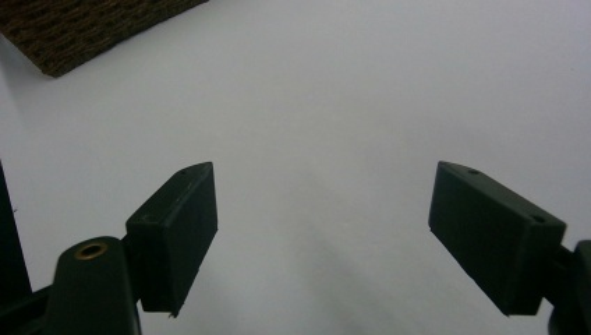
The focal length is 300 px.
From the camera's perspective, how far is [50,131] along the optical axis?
268mm

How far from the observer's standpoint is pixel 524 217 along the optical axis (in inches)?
2.64

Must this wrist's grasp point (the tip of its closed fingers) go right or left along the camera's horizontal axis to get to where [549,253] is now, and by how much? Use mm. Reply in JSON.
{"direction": "right", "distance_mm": 48}

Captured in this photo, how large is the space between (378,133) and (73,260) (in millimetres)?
188

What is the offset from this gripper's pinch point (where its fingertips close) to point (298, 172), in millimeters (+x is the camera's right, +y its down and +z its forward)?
(-6, -3, 93)

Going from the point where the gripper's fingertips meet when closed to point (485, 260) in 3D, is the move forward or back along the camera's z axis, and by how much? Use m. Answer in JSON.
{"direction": "back", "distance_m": 0.034}

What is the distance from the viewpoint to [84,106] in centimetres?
28.0

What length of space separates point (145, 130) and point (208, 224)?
19.0 cm

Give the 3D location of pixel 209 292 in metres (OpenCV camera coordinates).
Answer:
(-0.048, 0.071, 0.170)

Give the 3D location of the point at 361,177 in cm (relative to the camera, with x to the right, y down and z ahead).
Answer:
(4.3, 0.7, 19.6)

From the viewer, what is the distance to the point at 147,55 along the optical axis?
311 mm

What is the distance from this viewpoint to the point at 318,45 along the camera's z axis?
27.7 cm

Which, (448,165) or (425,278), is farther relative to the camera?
(425,278)

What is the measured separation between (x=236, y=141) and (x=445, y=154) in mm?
146

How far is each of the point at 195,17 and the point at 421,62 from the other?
0.810 feet

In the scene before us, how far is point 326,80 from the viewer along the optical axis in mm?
250

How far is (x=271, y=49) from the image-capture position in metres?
0.284

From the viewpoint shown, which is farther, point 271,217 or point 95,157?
point 95,157

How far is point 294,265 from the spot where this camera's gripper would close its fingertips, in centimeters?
7.7

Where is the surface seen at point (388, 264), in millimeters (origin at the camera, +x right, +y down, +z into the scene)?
(51, 53, 164)

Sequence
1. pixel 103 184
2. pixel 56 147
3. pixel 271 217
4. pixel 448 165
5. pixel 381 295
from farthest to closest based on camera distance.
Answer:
pixel 56 147 → pixel 103 184 → pixel 271 217 → pixel 381 295 → pixel 448 165

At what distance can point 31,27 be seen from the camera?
10.96 inches

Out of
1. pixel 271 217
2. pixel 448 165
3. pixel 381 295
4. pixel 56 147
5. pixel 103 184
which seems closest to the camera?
pixel 448 165

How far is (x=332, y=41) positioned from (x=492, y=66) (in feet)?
0.433

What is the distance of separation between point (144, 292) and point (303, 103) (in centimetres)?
19.1

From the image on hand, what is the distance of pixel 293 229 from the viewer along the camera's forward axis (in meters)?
0.184

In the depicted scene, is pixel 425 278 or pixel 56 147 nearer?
pixel 425 278
